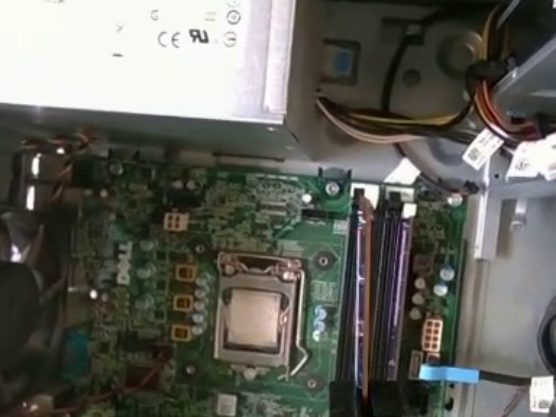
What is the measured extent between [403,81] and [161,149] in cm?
15.3

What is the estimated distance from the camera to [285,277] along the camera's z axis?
34.1cm

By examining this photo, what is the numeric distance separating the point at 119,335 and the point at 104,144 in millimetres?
118

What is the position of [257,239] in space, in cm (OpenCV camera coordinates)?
(-1.2, 1.9, 34.7)

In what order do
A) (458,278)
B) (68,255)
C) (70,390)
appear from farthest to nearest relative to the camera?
(70,390) → (458,278) → (68,255)

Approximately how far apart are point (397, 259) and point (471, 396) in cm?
10.7

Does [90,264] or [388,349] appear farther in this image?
[90,264]

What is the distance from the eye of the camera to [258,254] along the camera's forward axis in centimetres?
34.5

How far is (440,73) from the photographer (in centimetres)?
34.3

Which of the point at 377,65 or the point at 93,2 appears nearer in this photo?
the point at 93,2

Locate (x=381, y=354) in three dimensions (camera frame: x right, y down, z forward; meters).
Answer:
(0.060, 0.084, 0.324)

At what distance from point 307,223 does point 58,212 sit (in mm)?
136

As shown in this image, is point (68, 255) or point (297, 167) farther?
point (297, 167)

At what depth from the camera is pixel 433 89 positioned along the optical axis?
13.49 inches

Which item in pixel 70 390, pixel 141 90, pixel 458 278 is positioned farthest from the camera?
pixel 70 390

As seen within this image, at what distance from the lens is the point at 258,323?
0.341m

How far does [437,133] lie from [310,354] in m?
0.151

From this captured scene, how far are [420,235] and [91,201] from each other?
200 mm

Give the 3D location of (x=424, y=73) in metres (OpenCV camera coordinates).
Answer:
(0.088, -0.081, 0.344)

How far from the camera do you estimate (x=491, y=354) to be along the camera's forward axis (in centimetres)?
34.4

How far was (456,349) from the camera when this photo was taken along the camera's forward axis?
1.127ft

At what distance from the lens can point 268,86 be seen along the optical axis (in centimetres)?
20.2

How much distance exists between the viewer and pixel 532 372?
1.116 feet
